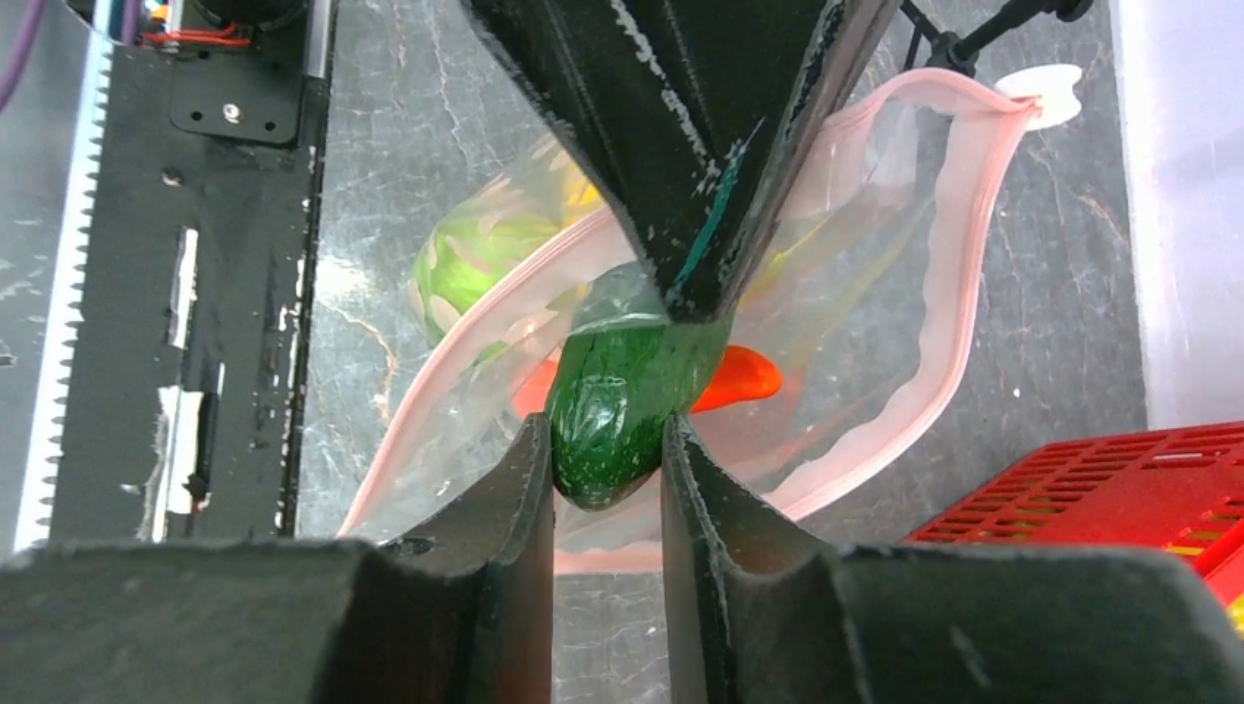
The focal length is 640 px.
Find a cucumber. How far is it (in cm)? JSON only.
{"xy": [633, 377], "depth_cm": 13.9}
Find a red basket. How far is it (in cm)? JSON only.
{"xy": [1142, 490], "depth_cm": 36.8}
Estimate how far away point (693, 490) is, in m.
0.097
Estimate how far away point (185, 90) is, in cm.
38.0
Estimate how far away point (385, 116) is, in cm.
41.9
